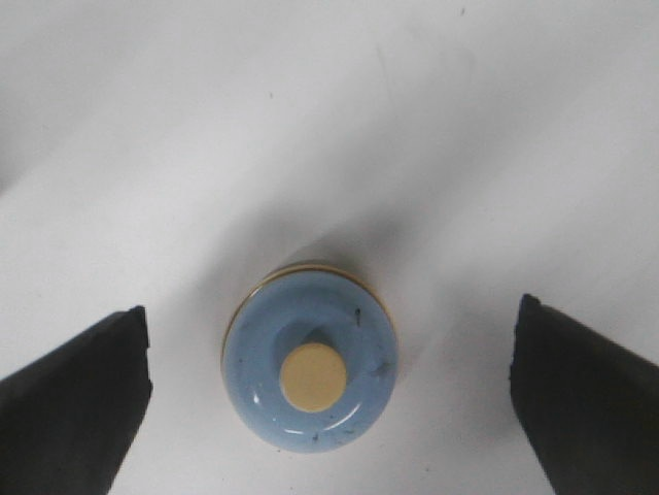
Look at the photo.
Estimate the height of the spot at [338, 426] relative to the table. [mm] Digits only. 33
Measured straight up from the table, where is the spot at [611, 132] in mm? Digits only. 0
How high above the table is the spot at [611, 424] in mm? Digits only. 116
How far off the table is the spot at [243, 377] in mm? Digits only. 30
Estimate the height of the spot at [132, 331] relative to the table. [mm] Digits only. 94
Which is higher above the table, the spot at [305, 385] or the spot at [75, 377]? spot at [75, 377]
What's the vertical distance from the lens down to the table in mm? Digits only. 189
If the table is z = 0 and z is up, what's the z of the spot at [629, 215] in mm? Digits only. 0
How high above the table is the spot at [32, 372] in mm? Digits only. 116
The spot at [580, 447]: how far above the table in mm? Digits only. 110
